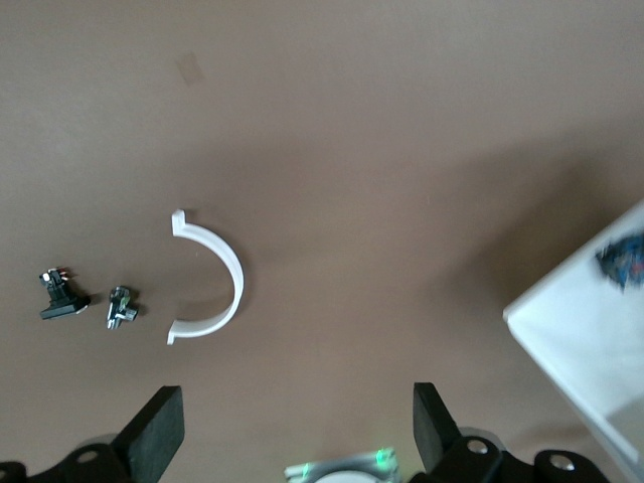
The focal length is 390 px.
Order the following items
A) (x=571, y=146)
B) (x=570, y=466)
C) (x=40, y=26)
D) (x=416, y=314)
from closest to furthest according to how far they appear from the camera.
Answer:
(x=570, y=466) < (x=40, y=26) < (x=571, y=146) < (x=416, y=314)

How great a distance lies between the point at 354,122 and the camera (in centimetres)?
44.6

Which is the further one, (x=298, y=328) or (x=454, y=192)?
(x=298, y=328)

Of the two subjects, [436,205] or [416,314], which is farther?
[416,314]

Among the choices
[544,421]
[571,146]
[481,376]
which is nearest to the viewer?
[571,146]

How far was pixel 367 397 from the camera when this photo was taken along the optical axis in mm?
611

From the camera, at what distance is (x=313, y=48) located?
41.5cm

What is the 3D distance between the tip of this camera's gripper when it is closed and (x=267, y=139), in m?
0.348

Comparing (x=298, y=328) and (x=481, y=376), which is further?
(x=481, y=376)

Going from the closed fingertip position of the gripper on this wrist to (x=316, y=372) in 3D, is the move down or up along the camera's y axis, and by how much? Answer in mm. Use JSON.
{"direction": "down", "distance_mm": 130}

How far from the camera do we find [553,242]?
50.6 centimetres

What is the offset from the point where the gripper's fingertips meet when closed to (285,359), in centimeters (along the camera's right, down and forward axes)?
(-4.9, 10.7, 41.6)

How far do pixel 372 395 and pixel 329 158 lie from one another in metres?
0.375

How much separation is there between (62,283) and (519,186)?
602 mm

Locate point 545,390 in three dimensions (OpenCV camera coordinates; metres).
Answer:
(0.347, 0.228, 0.608)

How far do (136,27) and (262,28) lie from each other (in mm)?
132

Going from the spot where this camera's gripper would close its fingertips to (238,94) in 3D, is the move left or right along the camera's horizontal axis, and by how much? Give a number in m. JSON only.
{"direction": "left", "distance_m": 0.086}

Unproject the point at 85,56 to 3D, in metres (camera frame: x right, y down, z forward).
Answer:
(-0.259, -0.204, 0.416)

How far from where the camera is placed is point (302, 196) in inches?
18.93

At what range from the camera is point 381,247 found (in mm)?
508

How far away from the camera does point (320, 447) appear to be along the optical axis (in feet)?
2.144

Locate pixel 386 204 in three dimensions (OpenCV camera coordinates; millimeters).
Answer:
(77, -51, 485)

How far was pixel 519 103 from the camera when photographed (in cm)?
43.8

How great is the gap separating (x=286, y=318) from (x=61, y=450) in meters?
0.469

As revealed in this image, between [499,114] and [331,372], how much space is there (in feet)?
1.373

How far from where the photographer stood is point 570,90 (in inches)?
17.04

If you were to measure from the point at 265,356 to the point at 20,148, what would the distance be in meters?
0.406
